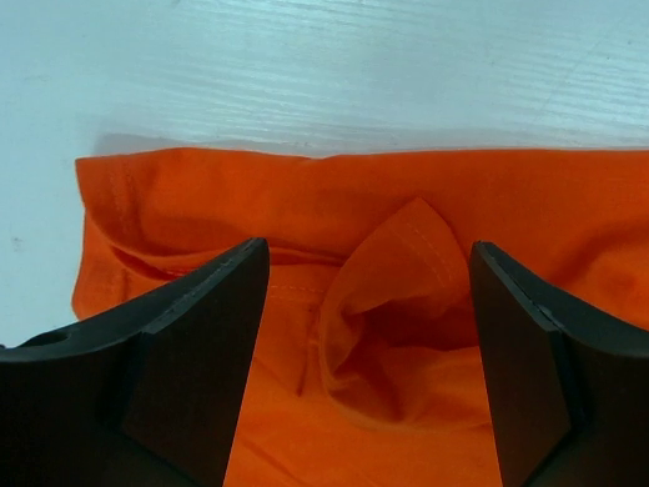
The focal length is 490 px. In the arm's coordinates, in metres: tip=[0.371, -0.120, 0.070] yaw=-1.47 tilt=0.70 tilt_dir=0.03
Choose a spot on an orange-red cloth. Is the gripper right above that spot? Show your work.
Orange-red cloth: at (366, 396)
Spot straight below the gripper: (364, 215)
Gap right in the image: about -0.001 m
Gap up in the image: about -0.067 m
Image right, in the arm's axes = (cos(yaw), sin(yaw)) = (cos(-1.47), sin(-1.47)) = (0.101, -0.995)
Image up, in the arm's axes = (-sin(yaw), cos(yaw)) = (0.995, 0.101)
Move = gap right * image right + gap up * image up = -0.001 * (0.101, -0.995) + (-0.067) * (0.995, 0.101) = (-0.067, -0.006) m
Goal = tip + move = (0.371, -0.120) + (-0.067, -0.006) = (0.304, -0.126) m
Distance to move = sqrt((-0.067)^2 + (-0.006)^2) = 0.067 m
Lined up (within 0.02 m)? 0.067 >= 0.02, so no
